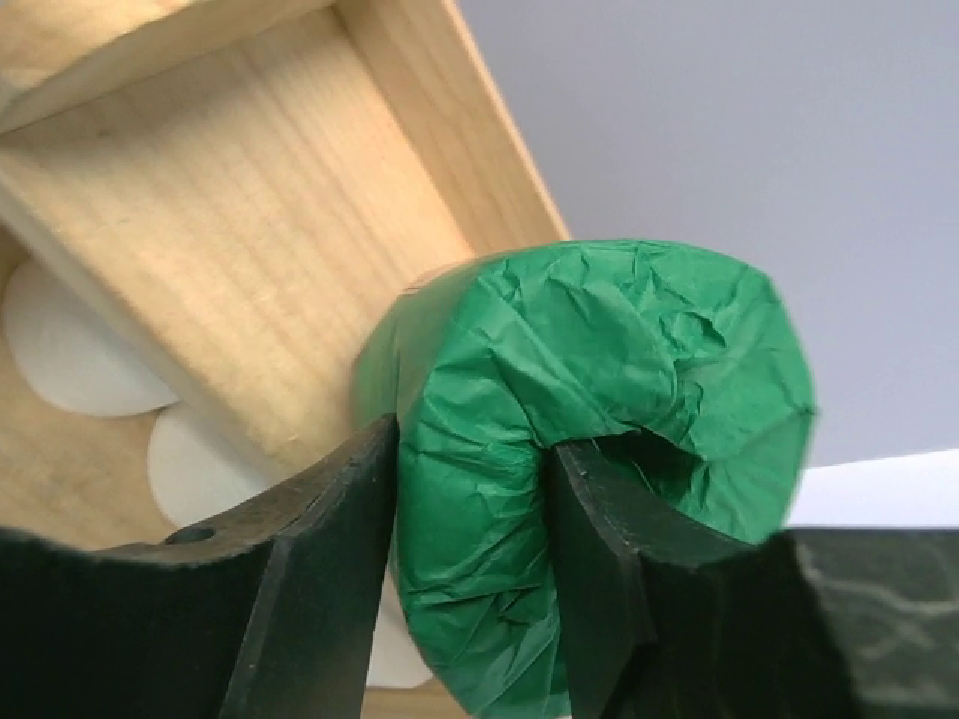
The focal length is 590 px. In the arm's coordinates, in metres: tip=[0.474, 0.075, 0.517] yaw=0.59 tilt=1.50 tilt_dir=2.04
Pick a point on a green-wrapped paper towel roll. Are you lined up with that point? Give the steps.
Green-wrapped paper towel roll: at (531, 351)
Where the gripper would land if it went straight down: (469, 429)
Gap right in the picture: about -0.024 m (measured parallel to the ground, though from here the point appears right of the landing spot)
Gap up in the picture: about 0.000 m
Picture right, in the arm's axes = (cos(yaw), sin(yaw)) = (cos(0.59), sin(0.59)) = (0.831, 0.556)
Picture up, in the arm's axes = (-sin(yaw), cos(yaw)) = (-0.556, 0.831)
Move = gap right * picture right + gap up * picture up = -0.024 * (0.831, 0.556) + 0.000 * (-0.556, 0.831) = (-0.020, -0.013) m
New position = tip + move = (0.474, 0.075) + (-0.020, -0.013) = (0.454, 0.062) m
Distance to move = sqrt((-0.020)^2 + (-0.013)^2) = 0.024 m
Lined up (within 0.02 m)? 0.024 >= 0.02, so no
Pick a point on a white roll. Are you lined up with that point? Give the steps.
White roll: at (71, 358)
Where the gripper would land if it went straight down: (469, 429)
Gap right in the picture: about -0.013 m
Gap up in the picture: about 0.093 m
Picture right, in the arm's axes = (cos(yaw), sin(yaw)) = (cos(0.59), sin(0.59)) = (0.831, 0.556)
Picture up, in the arm's axes = (-sin(yaw), cos(yaw)) = (-0.556, 0.831)
Move = gap right * picture right + gap up * picture up = -0.013 * (0.831, 0.556) + 0.093 * (-0.556, 0.831) = (-0.063, 0.070) m
New position = tip + move = (0.474, 0.075) + (-0.063, 0.070) = (0.411, 0.145) m
Distance to move = sqrt((-0.063)^2 + 0.070^2) = 0.094 m
Lined up (within 0.02 m)? 0.094 >= 0.02, so no
